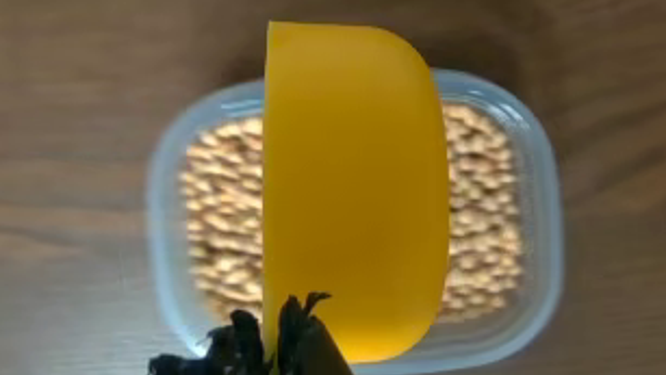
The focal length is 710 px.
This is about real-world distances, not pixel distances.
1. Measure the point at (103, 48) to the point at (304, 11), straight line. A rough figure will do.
11 centimeters
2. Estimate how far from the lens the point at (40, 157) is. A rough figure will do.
35 centimeters
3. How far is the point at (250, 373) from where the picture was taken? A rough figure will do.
8 centimeters
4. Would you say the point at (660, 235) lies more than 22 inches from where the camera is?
no
